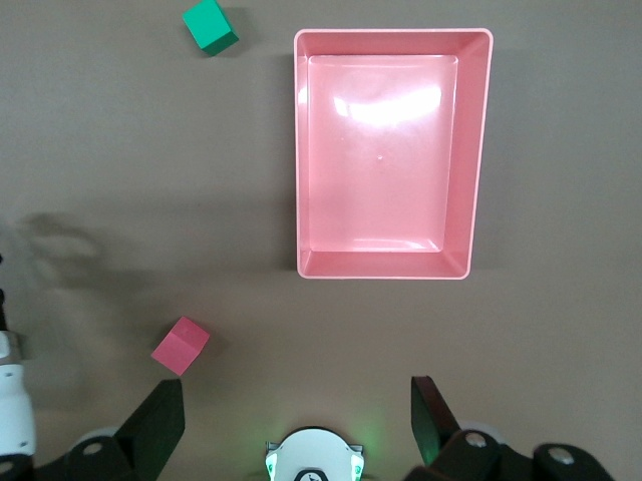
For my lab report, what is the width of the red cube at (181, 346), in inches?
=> Approximately 3.3 in.
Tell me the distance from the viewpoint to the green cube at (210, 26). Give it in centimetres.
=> It's 51.2 cm away.
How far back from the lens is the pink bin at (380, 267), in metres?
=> Its depth is about 0.584 m.
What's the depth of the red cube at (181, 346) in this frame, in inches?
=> About 25.0 in from the camera.
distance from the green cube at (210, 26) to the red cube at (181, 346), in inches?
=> Roughly 19.0 in.
